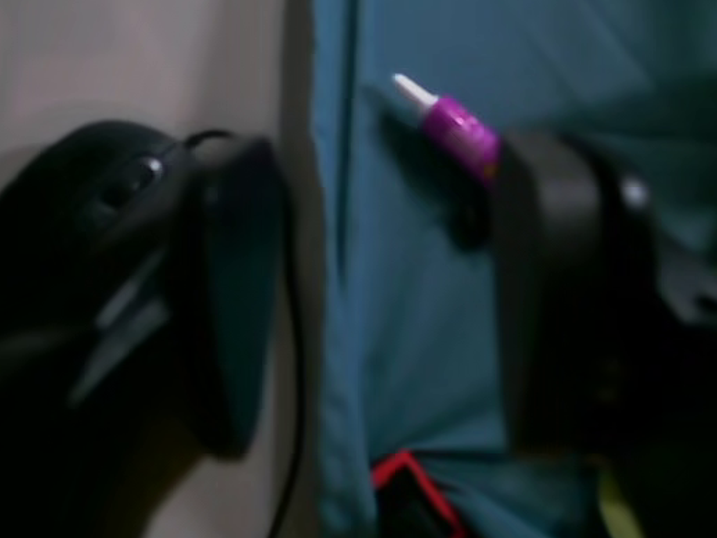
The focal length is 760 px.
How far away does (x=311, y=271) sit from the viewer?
0.269 metres

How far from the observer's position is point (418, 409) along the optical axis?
10.52 inches

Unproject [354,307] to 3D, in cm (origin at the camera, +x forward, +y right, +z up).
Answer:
(26.7, -0.1, -1.3)

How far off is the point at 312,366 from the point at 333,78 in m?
0.106

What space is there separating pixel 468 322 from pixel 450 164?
5.9cm

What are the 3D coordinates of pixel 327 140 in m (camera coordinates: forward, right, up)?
(0.276, -0.010, 0.047)

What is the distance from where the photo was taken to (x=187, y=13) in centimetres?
28.6

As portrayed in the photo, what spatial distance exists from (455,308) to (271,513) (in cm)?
9.6

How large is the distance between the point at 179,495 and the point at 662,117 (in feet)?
0.744

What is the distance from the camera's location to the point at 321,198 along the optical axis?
27.1 cm

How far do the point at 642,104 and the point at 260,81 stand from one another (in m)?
0.148

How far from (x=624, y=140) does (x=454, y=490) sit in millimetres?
146

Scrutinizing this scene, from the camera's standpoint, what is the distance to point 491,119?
0.284m

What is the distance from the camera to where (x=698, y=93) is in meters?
0.287

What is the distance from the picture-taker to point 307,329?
26.7 cm

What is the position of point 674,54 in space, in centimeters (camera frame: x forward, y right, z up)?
(28.9, 12.6, 8.5)

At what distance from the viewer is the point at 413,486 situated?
0.256 meters

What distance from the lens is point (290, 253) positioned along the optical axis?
0.272m
